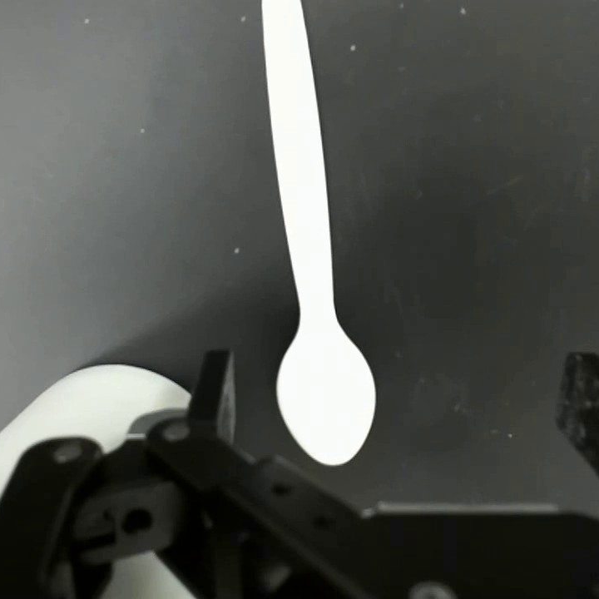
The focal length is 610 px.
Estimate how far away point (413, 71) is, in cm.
16.5
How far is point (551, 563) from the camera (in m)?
0.086
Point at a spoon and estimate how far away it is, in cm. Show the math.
Pixel: (306, 208)
Opposite edges: (313, 69), (329, 465)
Size in pixels = sqrt((329 - 313)^2 + (465 - 69)^2) = 396 px
Physical size: about 12.7 cm
Distance from the camera = focal length * physical size / size in pixels = 610 * 12.7 / 396 = 19.6 cm
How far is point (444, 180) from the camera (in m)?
0.175
